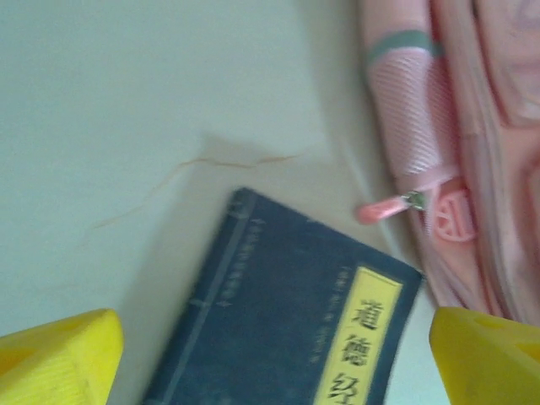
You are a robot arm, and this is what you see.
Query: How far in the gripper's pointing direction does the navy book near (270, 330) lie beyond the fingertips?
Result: about 6cm
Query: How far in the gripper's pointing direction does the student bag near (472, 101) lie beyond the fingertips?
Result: about 14cm
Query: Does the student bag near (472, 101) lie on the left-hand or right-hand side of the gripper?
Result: right
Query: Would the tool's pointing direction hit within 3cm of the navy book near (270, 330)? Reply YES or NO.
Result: NO
